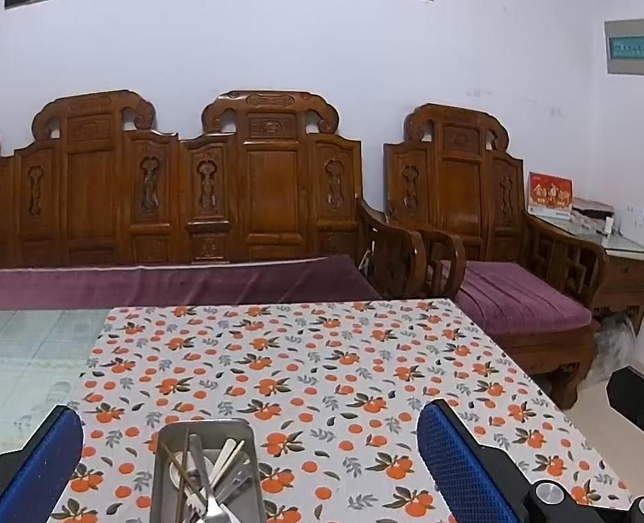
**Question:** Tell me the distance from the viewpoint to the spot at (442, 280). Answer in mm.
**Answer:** 1282 millimeters.

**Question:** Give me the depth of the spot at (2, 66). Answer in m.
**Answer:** 1.241 meters.

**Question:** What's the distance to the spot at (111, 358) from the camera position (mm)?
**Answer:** 696 millimeters.

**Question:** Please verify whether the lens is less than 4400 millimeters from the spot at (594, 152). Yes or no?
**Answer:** Yes.

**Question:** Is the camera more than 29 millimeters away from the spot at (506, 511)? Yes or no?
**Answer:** Yes.

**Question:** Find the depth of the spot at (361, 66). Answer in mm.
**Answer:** 1580 millimeters.

